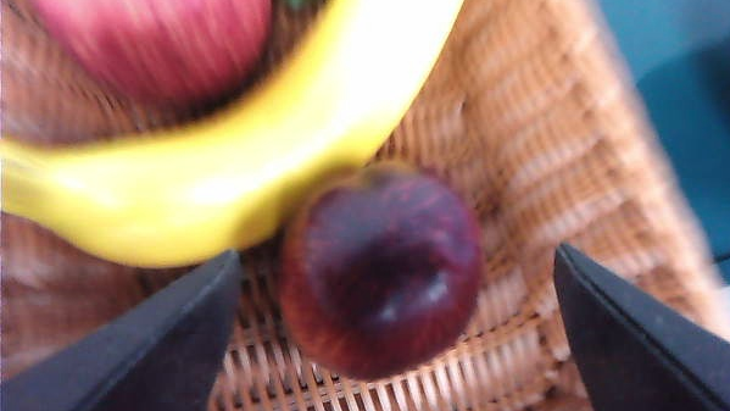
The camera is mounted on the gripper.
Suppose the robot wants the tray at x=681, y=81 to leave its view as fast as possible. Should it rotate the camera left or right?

Left.

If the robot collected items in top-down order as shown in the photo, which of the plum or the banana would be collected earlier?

The banana.

